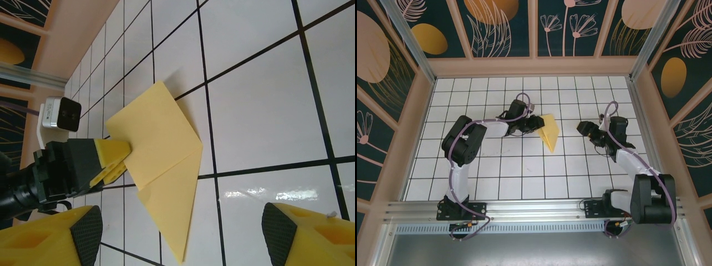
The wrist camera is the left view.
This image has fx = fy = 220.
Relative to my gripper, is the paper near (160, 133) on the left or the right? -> Left
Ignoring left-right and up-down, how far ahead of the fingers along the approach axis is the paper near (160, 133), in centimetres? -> 16.5 cm
